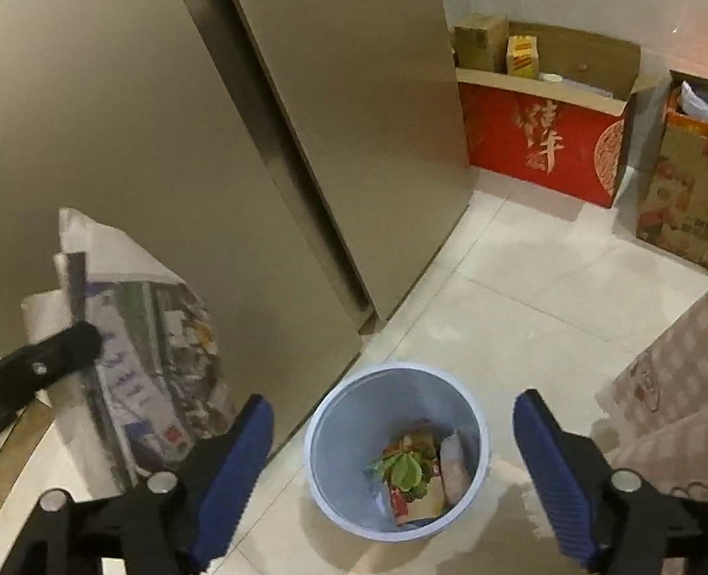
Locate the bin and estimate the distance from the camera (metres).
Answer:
(396, 451), 0.664 metres

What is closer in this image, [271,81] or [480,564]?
[271,81]

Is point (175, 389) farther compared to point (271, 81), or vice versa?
point (271, 81)

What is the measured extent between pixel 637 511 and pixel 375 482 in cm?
68.2

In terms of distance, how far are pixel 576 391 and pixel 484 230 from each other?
47.5 centimetres

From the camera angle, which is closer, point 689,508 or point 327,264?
point 689,508

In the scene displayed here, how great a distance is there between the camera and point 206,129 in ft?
1.41

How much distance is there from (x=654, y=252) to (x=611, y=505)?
1.01m

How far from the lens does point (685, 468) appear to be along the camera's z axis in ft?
0.38

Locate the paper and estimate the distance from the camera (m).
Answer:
[135, 342], 0.180 m

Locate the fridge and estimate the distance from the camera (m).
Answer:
[135,102], 0.353 m

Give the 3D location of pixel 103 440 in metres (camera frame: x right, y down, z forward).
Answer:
(-0.117, 0.069, 0.154)

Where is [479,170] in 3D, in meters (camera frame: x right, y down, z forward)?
(0.366, -0.348, 1.138)

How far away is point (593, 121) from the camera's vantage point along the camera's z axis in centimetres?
76.2

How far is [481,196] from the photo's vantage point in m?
1.07

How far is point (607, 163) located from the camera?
0.82m

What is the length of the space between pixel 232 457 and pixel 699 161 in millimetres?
919

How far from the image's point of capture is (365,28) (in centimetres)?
54.3

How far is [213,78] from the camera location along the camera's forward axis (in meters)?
0.41

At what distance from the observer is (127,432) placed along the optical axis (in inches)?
6.47
